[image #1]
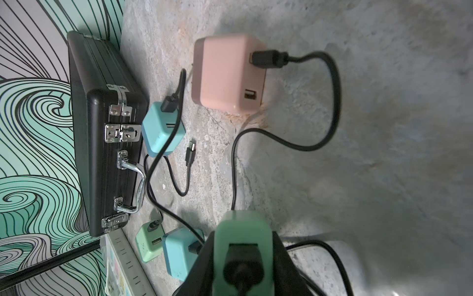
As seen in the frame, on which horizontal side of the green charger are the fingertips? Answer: Right.
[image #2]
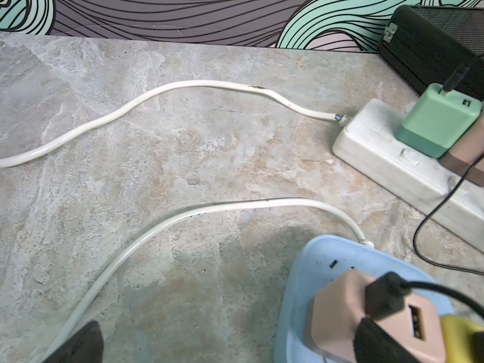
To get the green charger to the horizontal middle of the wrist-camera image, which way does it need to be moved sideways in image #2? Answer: Left.
